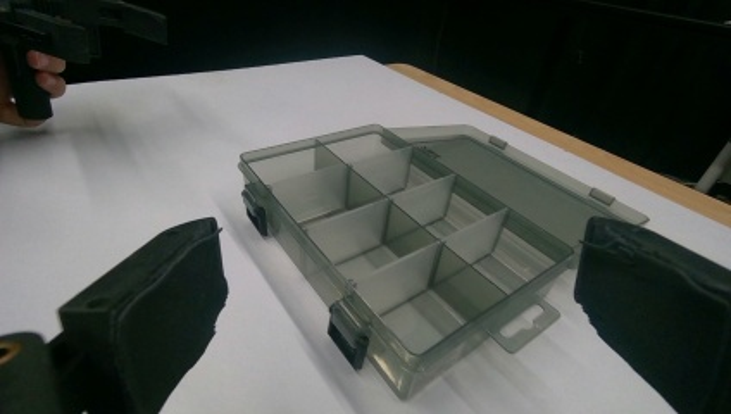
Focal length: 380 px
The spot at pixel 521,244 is 24 mm above the table.
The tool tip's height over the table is 111 mm.
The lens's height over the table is 182 mm.
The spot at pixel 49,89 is 46 mm above the table.
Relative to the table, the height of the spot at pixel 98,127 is 0 mm.
